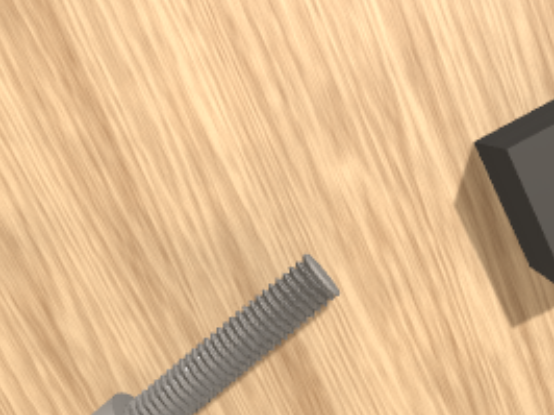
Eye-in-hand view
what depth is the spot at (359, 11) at 0.211 metres
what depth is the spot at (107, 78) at 0.214 metres
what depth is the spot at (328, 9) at 0.211 metres
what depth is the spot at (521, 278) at 0.220 metres
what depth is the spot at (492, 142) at 0.199 metres
